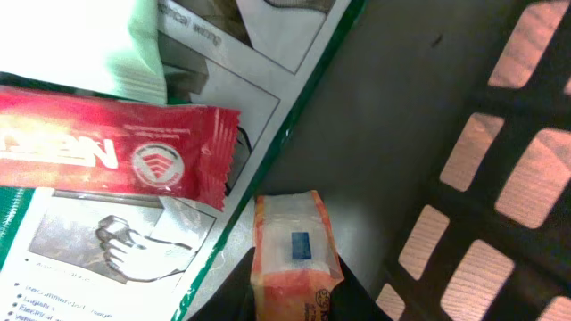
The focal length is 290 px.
Query: Does pixel column 16, row 218 lie farther from the camera than pixel column 45, row 41? Return JSON.
Result: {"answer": true}
Query: Work out whether pixel column 78, row 197 or pixel column 359, row 240 is the more distant one. Return JSON.
Result: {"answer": "pixel column 359, row 240"}
Query: Find the depth of pixel column 439, row 92. [inches] A rough figure will do. Return JSON.
Result: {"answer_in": 4}
Query: Is pixel column 152, row 123 at less than 4.8 inches from the camera? Return JSON.
Result: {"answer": true}
